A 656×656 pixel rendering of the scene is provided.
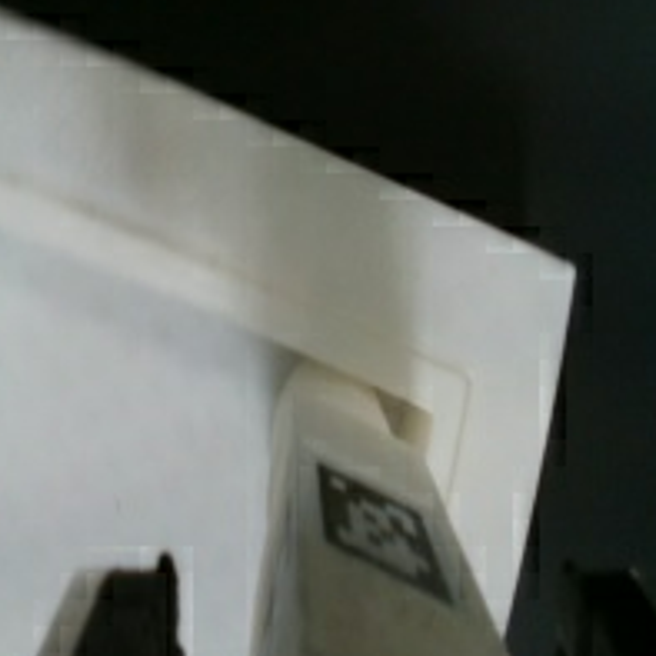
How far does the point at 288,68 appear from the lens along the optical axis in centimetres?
14.0

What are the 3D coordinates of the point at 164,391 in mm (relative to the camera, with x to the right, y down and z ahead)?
(-46, 10, 148)

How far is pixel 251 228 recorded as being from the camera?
0.386 ft

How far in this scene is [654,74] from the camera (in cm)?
14.7

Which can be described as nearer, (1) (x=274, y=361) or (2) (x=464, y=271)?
(2) (x=464, y=271)

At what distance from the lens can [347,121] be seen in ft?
0.47

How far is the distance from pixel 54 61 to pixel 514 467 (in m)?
0.12

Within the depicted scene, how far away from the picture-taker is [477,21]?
0.14m

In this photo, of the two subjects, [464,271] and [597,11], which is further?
[597,11]

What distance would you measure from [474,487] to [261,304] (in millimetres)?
57

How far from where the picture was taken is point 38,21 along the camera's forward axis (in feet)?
0.45

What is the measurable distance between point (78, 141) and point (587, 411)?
0.14 metres

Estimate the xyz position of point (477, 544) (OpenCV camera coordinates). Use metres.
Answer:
(0.037, 0.030, 0.129)

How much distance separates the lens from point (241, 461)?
0.15 m

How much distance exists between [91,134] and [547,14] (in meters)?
0.12

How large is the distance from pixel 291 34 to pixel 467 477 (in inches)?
3.09

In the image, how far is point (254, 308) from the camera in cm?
12.0

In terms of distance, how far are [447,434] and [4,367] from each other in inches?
4.66

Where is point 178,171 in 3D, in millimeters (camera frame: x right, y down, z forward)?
(-33, -19, 115)

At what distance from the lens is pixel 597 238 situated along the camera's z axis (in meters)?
0.15

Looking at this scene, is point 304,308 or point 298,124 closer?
point 304,308
